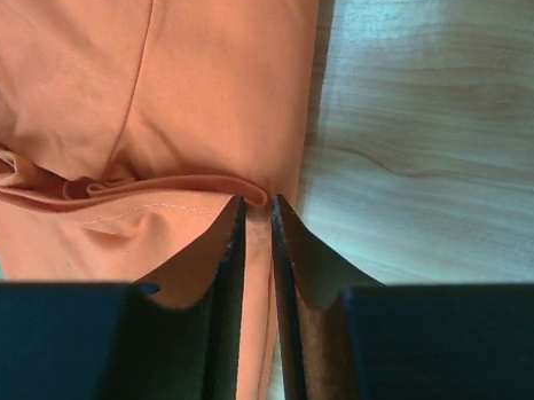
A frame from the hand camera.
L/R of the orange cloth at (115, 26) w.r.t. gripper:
left
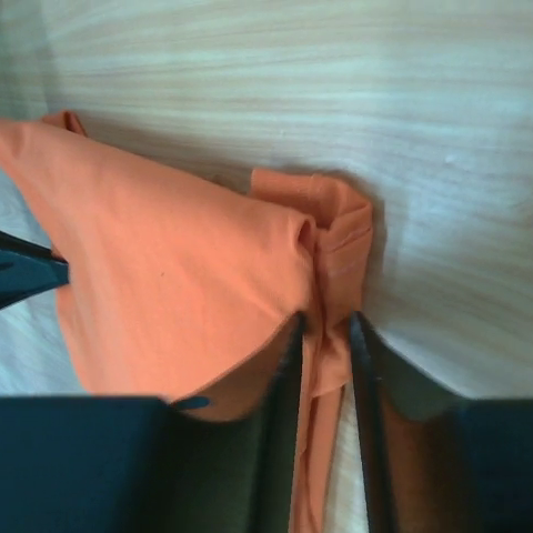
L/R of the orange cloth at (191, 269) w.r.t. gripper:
left
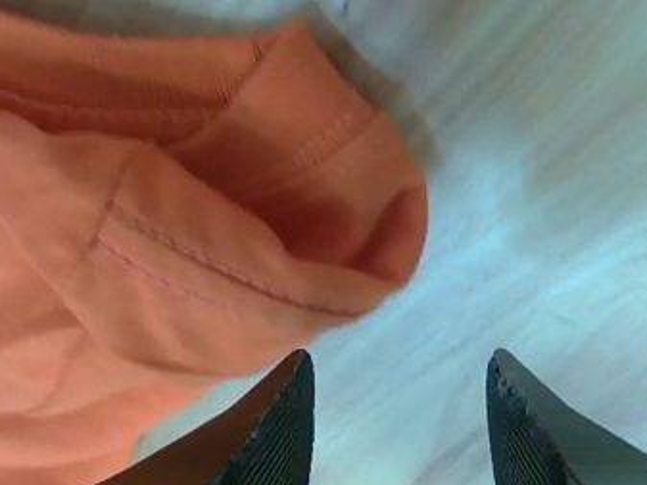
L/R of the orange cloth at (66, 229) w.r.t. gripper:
left
